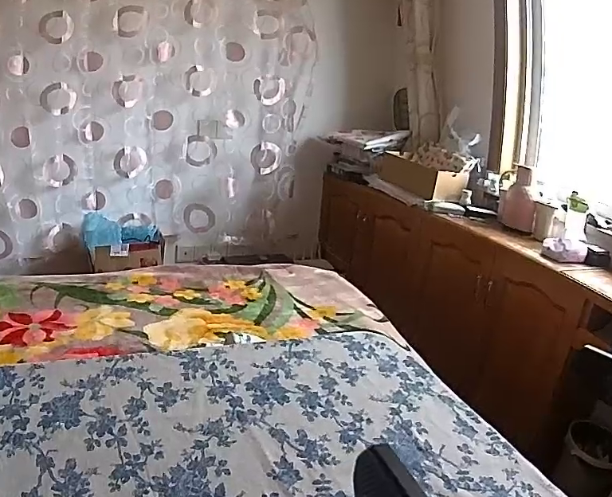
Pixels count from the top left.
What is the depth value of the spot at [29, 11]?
1.62 meters.
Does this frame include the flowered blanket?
Yes.
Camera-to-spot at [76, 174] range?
1.92 meters.
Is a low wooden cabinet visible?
Yes.
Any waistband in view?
No.
